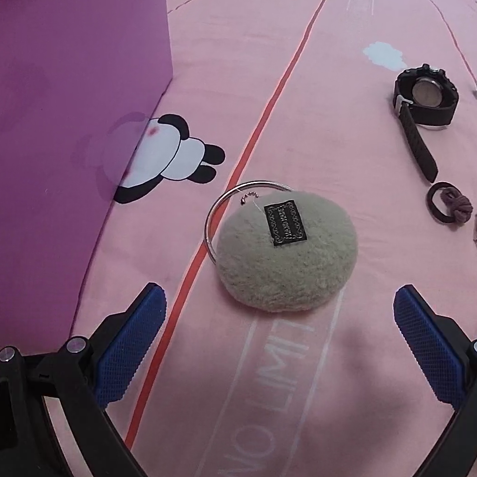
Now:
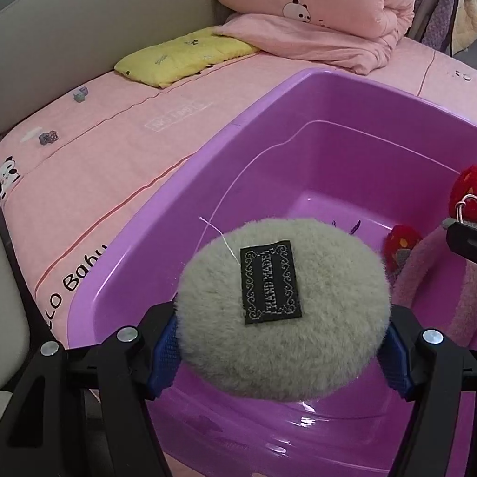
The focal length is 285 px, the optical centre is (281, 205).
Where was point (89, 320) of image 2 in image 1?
moved
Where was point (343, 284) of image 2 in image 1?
moved
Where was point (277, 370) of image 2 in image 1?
moved
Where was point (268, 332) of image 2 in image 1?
moved
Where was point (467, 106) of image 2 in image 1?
out of view
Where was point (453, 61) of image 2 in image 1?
out of view
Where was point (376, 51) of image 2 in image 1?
out of view
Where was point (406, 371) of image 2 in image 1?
on the gripper
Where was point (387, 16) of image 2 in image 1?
out of view
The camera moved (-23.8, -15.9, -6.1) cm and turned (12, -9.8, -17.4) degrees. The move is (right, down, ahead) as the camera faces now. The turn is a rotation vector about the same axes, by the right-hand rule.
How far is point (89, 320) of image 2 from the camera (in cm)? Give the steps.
In image 1: it moved, so can't triangulate
Estimated depth ≈ 9.9 cm
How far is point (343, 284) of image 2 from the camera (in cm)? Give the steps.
In image 1: it moved, so can't triangulate
Estimated depth ≈ 8.6 cm
